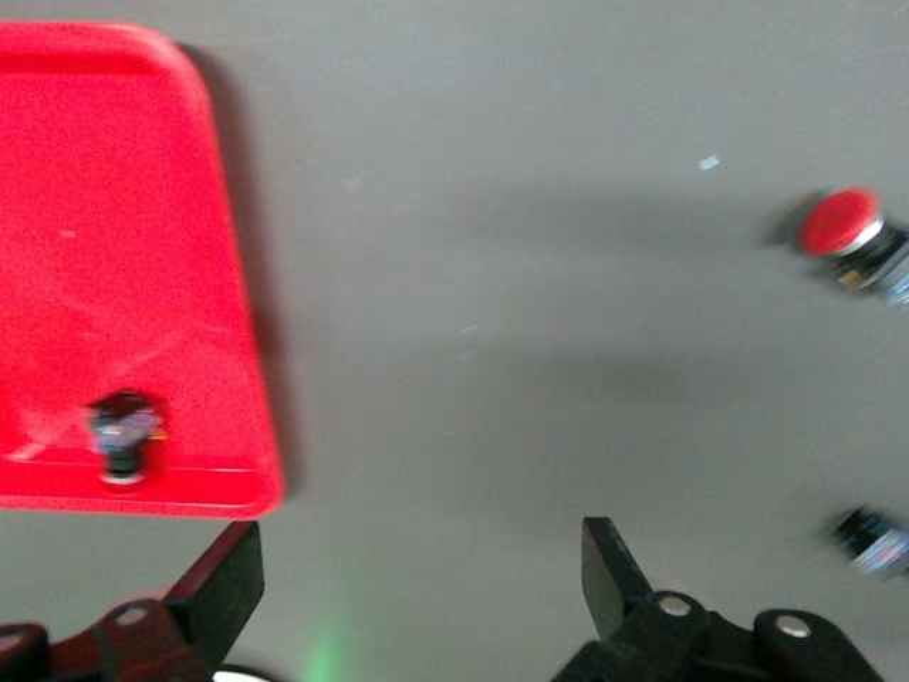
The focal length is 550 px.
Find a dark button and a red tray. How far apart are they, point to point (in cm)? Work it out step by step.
Dark button: pixel (121, 435), depth ≈ 38.5 cm
Red tray: pixel (115, 255), depth ≈ 35.8 cm
Gap across the image ≈ 12.3 cm
Depth gap = 38.5 - 35.8 = 2.7 cm
Total distance = √(gap across the image² + depth gap²) = √(12.3² + 2.7²) = 12.6 cm
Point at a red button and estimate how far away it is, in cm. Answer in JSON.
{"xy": [841, 223], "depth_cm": 29.9}
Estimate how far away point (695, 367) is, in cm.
37.1
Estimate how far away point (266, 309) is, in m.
0.370
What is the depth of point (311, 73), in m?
0.302
